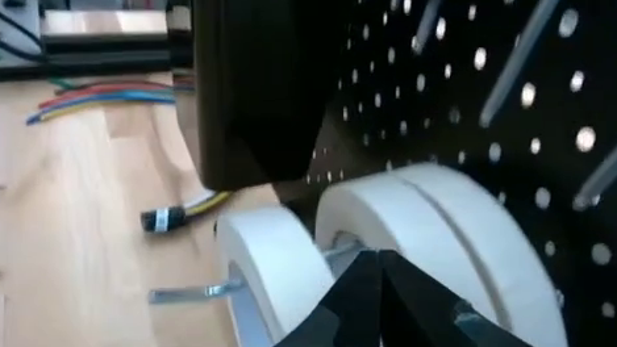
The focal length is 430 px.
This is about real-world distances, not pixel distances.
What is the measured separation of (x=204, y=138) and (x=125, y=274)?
174 millimetres

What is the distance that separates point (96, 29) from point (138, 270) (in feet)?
1.363

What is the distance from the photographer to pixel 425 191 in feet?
0.474

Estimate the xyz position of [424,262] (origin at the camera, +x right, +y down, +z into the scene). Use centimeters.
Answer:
(3.4, 2.6, 12.1)

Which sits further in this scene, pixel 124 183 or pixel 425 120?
pixel 124 183

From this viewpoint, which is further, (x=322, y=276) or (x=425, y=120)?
(x=425, y=120)

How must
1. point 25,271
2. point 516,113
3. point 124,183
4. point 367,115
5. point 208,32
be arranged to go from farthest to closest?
point 124,183 → point 25,271 → point 367,115 → point 208,32 → point 516,113

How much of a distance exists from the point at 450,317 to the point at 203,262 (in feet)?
1.025

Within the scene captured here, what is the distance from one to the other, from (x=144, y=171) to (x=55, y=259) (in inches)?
4.57

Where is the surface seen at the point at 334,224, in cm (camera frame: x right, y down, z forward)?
(1.0, 1.9, 16.1)

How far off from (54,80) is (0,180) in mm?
167

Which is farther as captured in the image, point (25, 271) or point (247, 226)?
point (25, 271)

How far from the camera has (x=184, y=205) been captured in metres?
0.380

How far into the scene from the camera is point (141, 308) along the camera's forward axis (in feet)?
1.036

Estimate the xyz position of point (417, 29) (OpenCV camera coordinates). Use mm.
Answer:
(48, -62, 184)

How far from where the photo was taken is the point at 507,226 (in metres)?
0.132

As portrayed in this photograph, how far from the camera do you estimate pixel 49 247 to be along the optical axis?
1.126ft

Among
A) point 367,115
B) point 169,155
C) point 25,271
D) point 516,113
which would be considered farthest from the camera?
point 169,155

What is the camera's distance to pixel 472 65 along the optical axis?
15.8 centimetres

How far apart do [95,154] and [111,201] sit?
0.226 feet

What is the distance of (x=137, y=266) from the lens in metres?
0.342

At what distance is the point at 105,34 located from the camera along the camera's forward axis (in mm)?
570

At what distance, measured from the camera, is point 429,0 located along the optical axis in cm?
17.4
